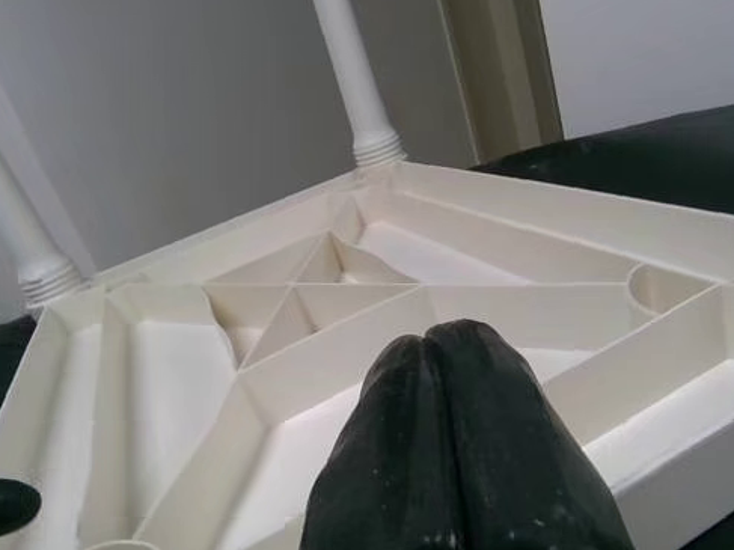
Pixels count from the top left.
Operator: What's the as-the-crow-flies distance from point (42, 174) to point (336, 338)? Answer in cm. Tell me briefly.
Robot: Between point (42, 174) and point (336, 338), the distance is 82.1 cm.
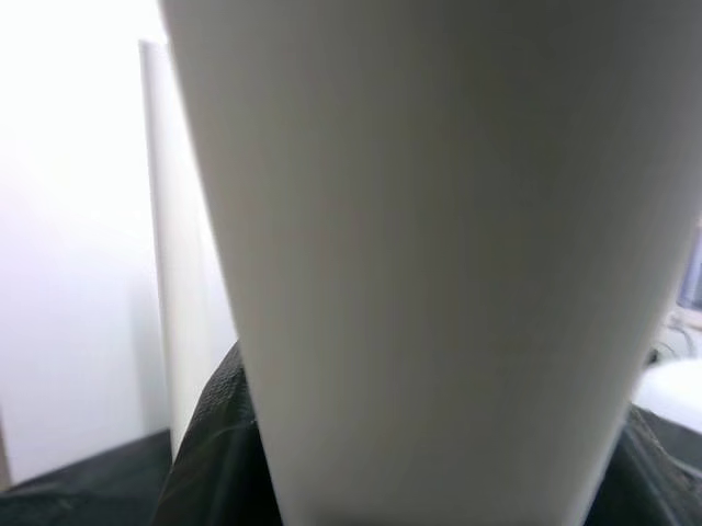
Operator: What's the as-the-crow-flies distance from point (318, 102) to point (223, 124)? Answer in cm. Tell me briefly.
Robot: Between point (318, 102) and point (223, 124), the distance is 1.2 cm.
